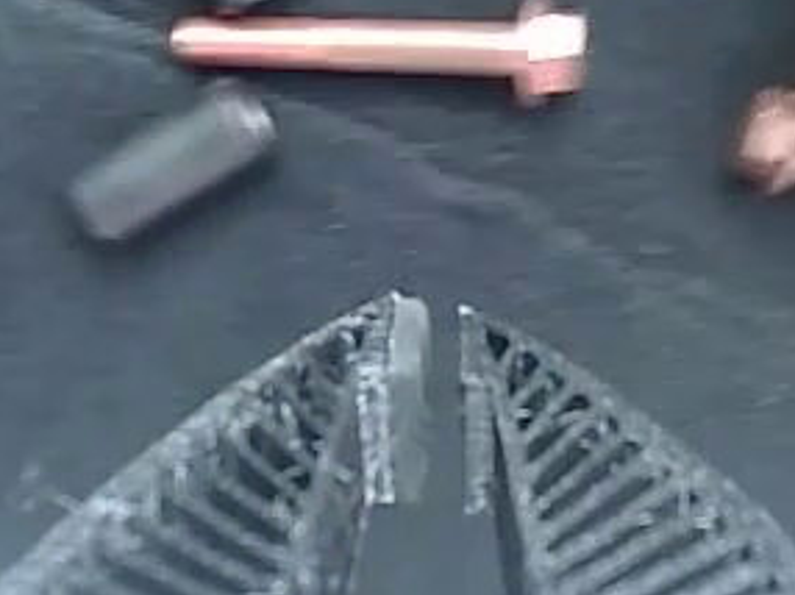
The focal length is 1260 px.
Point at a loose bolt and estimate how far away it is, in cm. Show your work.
Pixel: (379, 43)
Edge pixels: (222, 67), (585, 47)
Span in the image = √((585 - 222)² + (67 - 47)²) = 364 px
Real span ≈ 7.1 cm
Distance from the camera = focal length × real span / span in the image = 1260 × 7.1 / 364 = 24.6 cm
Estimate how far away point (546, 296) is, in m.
0.250
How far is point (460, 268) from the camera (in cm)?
25.0
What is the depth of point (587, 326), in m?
0.249
